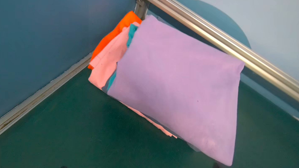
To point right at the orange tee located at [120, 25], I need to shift 4.3 centimetres to the left and 4.5 centimetres up.
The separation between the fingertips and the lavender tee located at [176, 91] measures 13.6 centimetres.
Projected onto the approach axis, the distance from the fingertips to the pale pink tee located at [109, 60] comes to 20.6 centimetres.
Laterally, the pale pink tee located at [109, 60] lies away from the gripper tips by 6.0 centimetres to the left.
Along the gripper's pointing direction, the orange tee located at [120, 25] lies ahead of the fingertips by 28.5 centimetres.
